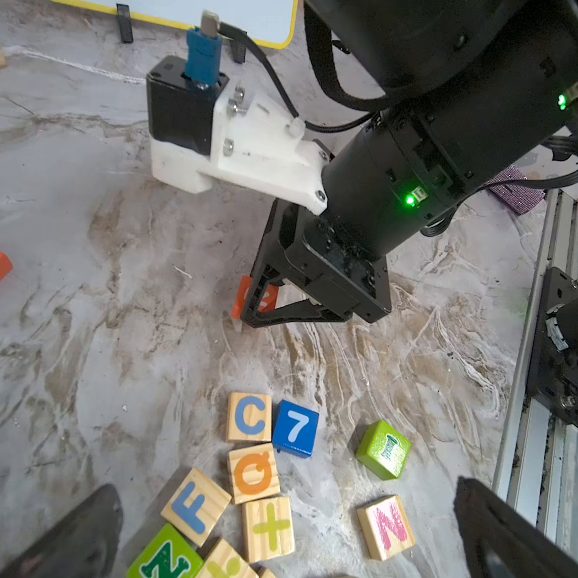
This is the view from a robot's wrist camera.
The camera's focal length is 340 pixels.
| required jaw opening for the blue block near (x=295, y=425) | 1.2 inches |
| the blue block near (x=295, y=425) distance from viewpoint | 9.4 inches |
